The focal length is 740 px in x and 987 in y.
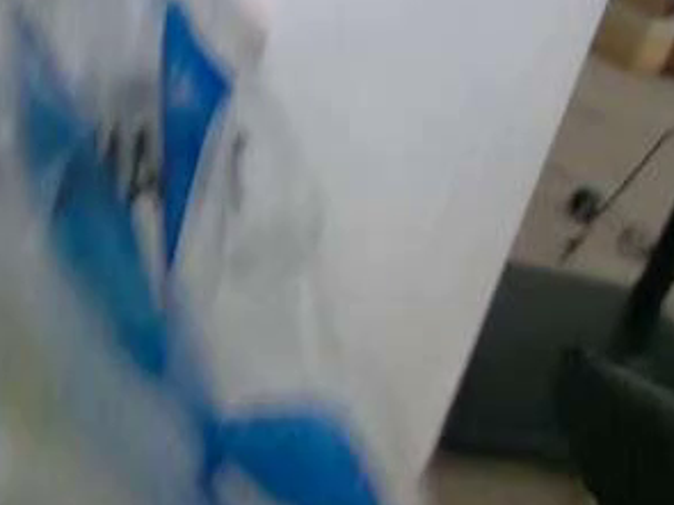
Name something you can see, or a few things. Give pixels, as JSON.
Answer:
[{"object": "bag", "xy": [110, 295]}]

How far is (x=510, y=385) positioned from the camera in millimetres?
1222

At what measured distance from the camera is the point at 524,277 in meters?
1.51

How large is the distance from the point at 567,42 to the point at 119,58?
413 mm

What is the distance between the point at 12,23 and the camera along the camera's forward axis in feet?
1.08

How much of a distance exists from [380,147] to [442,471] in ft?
2.04

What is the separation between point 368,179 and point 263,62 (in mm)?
135

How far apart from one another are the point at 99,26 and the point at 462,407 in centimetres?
87.1

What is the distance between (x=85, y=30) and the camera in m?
0.35

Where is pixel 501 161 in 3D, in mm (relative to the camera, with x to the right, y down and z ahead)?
(135, -56, 675)

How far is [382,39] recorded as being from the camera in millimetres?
525

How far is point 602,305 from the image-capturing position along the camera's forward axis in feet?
4.99

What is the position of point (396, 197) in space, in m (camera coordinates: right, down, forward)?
(0.044, -0.031, 0.605)

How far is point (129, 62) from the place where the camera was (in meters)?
0.38

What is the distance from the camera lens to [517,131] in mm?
673
